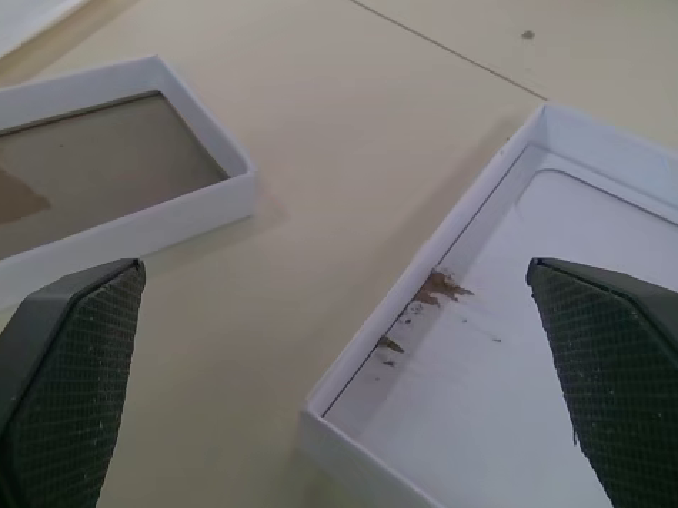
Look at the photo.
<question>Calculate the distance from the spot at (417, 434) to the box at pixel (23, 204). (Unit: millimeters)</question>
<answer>163</answer>
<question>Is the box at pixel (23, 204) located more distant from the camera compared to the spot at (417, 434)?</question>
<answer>Yes.</answer>
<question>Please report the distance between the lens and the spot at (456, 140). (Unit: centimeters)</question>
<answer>28</answer>
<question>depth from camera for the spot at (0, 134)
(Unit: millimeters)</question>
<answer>228</answer>
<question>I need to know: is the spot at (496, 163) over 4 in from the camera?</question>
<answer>Yes.</answer>
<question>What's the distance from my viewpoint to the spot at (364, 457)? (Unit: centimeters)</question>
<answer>14</answer>
